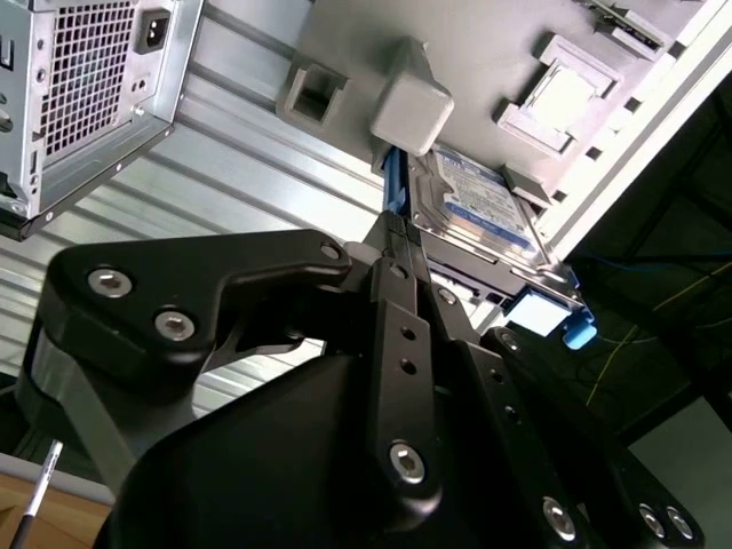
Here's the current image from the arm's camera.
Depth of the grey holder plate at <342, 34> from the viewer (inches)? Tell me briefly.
Somewhere near 11.8 inches.
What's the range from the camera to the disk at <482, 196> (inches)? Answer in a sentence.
The camera is 11.0 inches from the disk at <482, 196>.
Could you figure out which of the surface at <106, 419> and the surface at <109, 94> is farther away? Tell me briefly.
the surface at <109, 94>
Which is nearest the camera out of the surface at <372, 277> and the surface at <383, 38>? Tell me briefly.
Going with the surface at <372, 277>.
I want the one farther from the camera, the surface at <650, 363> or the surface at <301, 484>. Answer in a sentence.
The surface at <650, 363> lies farther out.
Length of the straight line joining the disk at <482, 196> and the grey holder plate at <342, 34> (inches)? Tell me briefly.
Somewhere around 5.7 inches.
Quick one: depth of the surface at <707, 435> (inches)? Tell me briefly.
58.4 inches from the camera.
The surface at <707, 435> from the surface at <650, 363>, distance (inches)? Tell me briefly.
approx 11.7 inches
